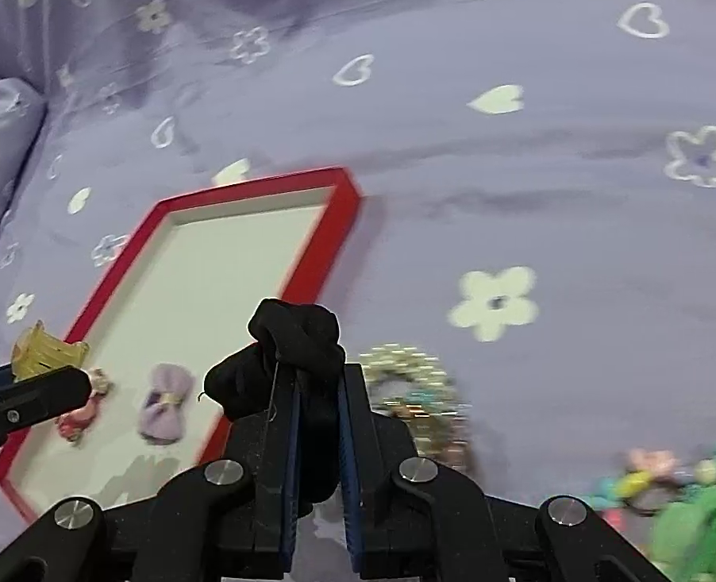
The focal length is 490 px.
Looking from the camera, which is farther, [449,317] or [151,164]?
[151,164]

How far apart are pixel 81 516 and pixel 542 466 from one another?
0.167 m

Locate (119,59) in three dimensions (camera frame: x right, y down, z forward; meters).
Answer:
(-0.297, -0.288, 0.511)

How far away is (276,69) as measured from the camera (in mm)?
435

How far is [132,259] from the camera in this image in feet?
1.297

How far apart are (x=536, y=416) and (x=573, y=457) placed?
25 millimetres

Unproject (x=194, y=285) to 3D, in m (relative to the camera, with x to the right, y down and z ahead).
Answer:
(-0.122, -0.003, 0.352)

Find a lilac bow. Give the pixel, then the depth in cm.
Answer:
[166, 402], 27.0 cm

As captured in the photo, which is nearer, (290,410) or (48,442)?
(290,410)

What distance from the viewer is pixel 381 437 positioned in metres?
0.093

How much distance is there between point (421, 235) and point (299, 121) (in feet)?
0.600

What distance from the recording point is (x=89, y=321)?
14.17 inches

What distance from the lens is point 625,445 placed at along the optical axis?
0.165 m

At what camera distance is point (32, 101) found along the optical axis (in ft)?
2.074

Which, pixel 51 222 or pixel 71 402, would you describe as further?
pixel 51 222

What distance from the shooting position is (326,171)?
0.313 meters

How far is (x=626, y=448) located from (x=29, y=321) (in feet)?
1.678

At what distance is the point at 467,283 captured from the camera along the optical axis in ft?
0.804
